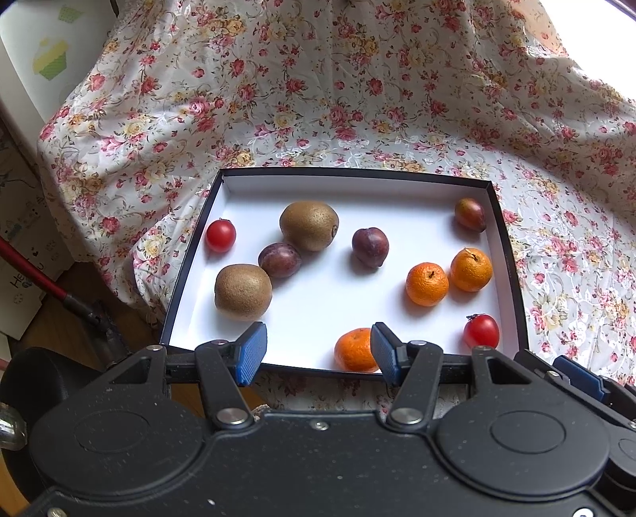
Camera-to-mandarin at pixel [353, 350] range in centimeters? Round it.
22
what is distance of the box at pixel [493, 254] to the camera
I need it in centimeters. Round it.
27
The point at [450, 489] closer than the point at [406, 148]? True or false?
true
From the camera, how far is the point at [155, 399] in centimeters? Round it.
6
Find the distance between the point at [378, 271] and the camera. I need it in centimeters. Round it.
29
